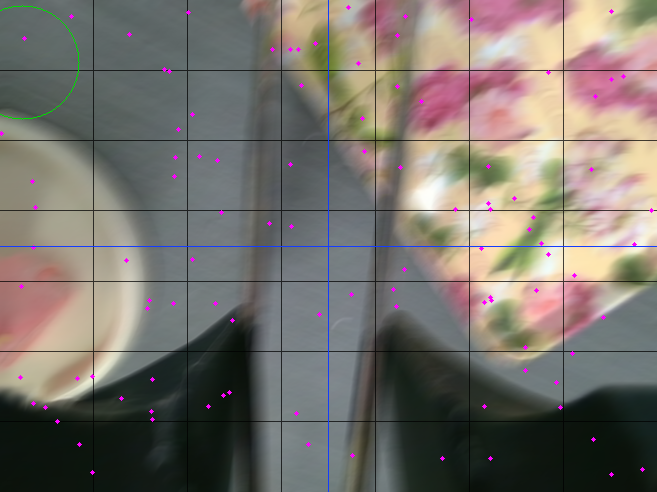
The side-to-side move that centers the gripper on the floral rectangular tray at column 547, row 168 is 4.9 inches to the right.
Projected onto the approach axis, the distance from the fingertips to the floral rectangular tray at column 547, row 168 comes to 4.5 inches.
